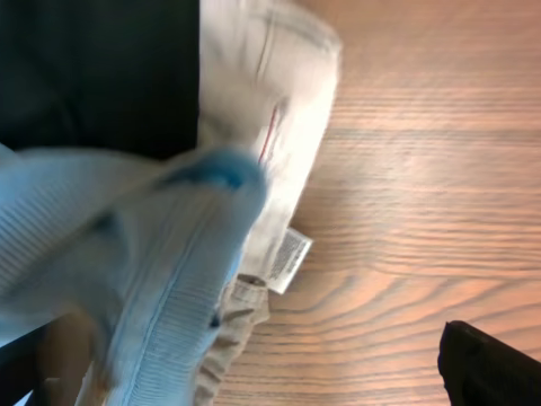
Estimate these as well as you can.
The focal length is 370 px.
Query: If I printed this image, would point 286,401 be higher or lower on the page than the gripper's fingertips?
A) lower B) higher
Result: A
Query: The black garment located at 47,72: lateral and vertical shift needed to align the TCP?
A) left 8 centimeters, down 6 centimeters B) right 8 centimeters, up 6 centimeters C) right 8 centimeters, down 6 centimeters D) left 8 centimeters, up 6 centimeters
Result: D
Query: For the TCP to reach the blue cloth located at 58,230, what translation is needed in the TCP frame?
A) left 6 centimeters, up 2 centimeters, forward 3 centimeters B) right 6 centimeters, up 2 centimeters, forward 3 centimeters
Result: A
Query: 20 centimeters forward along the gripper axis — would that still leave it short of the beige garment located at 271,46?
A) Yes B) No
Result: B
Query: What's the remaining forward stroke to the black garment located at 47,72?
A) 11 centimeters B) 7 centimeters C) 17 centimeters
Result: B
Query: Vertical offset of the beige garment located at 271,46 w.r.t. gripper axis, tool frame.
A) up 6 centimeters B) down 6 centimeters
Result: A
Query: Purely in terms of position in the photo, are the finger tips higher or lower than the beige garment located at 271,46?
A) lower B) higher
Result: A
